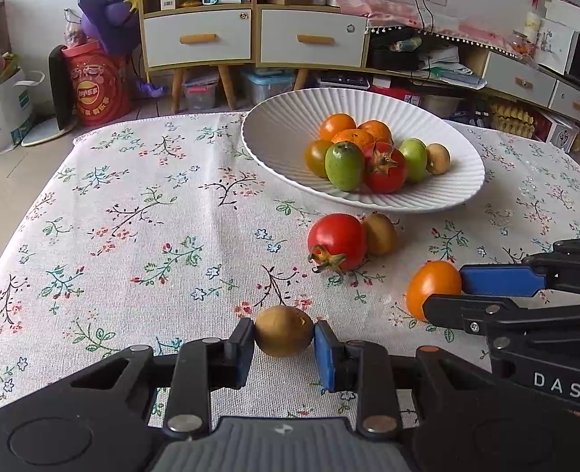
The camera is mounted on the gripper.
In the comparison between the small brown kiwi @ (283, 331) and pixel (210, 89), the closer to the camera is the small brown kiwi @ (283, 331).
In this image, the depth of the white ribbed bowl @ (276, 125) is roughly 28.9 centimeters.
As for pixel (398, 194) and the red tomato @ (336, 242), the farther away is pixel (398, 194).
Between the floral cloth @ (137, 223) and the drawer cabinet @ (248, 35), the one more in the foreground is the floral cloth.
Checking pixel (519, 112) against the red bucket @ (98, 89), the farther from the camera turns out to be pixel (519, 112).
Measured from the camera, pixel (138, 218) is 23.7 centimeters away.
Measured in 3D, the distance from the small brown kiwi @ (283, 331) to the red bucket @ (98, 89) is 127.1 centimeters.
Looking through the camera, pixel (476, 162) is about 25.0 centimeters away.
